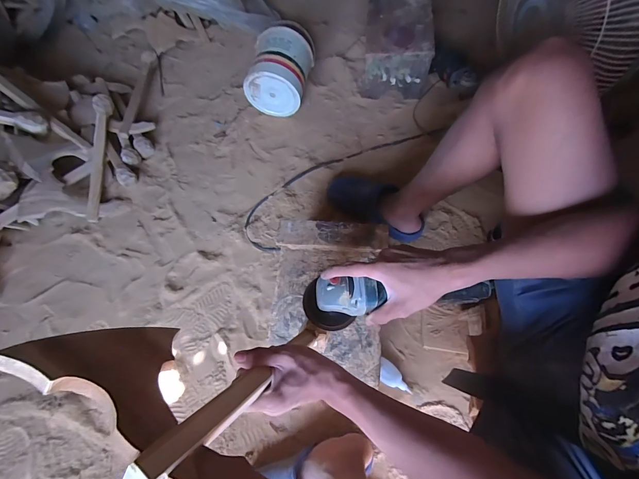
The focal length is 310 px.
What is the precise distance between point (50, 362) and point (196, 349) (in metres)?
0.499

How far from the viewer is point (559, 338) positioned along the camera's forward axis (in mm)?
394

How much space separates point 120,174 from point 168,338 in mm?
722

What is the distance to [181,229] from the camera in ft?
2.843

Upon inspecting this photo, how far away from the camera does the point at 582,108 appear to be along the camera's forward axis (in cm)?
36.9

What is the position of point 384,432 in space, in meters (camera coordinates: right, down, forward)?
(0.073, 0.216, 0.343)

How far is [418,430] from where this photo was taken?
0.337 meters

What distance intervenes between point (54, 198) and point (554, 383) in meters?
1.133

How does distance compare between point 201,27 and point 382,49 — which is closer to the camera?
point 382,49

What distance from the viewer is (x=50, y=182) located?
2.668ft

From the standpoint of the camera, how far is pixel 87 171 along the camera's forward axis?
0.885 m

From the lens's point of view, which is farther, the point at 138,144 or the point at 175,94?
the point at 175,94

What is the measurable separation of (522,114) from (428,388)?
1.842ft

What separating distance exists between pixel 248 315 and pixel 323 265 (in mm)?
261

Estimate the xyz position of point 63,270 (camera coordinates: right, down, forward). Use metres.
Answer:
(-0.688, 0.084, 0.828)

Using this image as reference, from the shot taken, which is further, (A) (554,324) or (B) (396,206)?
(B) (396,206)

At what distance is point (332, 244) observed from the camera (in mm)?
643

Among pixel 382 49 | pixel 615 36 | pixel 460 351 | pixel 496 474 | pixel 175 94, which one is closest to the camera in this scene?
pixel 496 474

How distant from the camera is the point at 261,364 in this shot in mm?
376

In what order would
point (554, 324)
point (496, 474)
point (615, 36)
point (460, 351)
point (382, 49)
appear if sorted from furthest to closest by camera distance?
point (382, 49) > point (460, 351) > point (615, 36) > point (554, 324) > point (496, 474)

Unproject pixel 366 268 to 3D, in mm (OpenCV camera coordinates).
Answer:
(64, 39, 416)

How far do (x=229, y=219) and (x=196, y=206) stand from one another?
0.110 meters

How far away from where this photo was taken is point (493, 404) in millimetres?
423
